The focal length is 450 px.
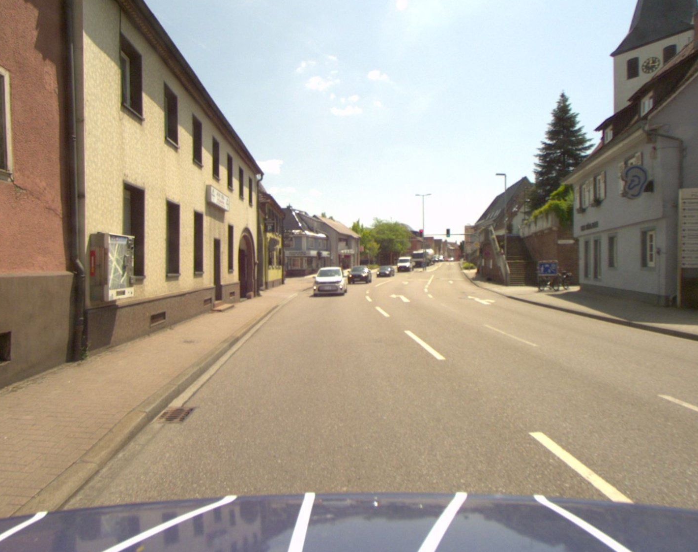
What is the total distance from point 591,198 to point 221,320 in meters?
17.9

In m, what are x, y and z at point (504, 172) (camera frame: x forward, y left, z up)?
(33.64, -11.01, 7.51)

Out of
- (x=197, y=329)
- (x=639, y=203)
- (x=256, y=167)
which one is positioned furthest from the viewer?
(x=256, y=167)

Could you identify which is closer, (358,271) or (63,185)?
(63,185)

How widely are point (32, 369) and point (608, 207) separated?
20.6 meters

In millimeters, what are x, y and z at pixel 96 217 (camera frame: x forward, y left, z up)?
(6459, 3882, 890)

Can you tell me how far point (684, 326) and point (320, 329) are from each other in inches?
337

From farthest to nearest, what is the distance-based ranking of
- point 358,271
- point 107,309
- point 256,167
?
point 358,271 → point 256,167 → point 107,309

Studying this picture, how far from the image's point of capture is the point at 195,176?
11815mm

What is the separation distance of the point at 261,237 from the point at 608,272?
1762 cm

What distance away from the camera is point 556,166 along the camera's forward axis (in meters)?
48.6

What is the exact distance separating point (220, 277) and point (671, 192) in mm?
14218

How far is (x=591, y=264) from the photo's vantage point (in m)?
22.9

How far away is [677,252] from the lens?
14.4 meters

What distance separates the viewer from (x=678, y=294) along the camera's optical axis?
14292 millimetres

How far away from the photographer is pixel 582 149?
49755 millimetres

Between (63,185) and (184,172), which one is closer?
(63,185)

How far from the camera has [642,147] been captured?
1584cm

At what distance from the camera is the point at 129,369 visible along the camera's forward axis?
20.9 ft

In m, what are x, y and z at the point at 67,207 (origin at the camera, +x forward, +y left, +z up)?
(5.85, 3.93, 0.94)

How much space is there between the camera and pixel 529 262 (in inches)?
1445

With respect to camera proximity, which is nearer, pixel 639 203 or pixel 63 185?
pixel 63 185

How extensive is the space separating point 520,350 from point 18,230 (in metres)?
8.10
